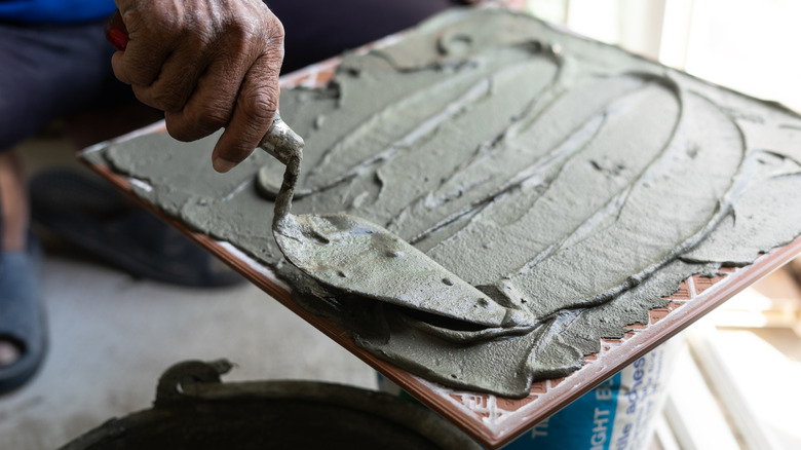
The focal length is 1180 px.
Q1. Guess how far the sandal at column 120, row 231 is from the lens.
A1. 1112 mm.

